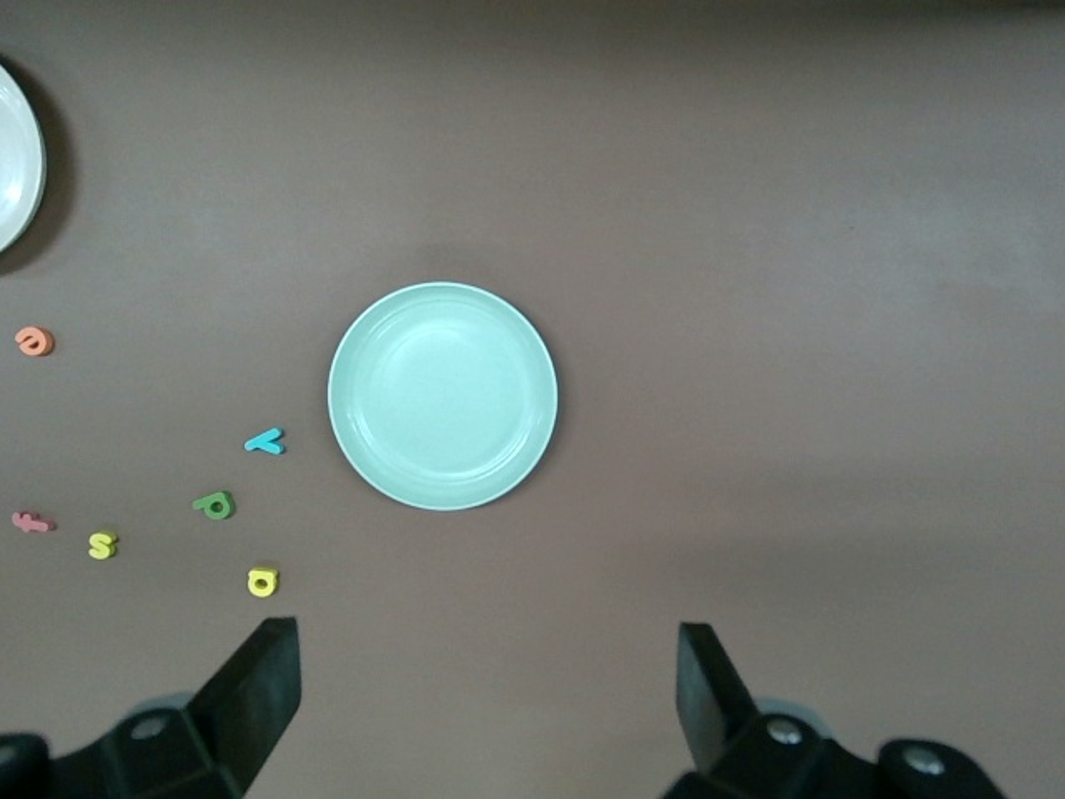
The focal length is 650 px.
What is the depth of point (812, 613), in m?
0.598
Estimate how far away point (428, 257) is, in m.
0.566
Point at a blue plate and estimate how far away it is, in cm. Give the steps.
Pixel: (441, 375)
Opposite edges: (328, 397), (556, 397)
Size in pixels = 556 − 328 = 228 px
True size ≈ 19.8 cm
Depth = focal length × true size ÷ size in pixels = 650 × 19.8 ÷ 228 = 56.4 cm
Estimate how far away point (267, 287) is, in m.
0.571
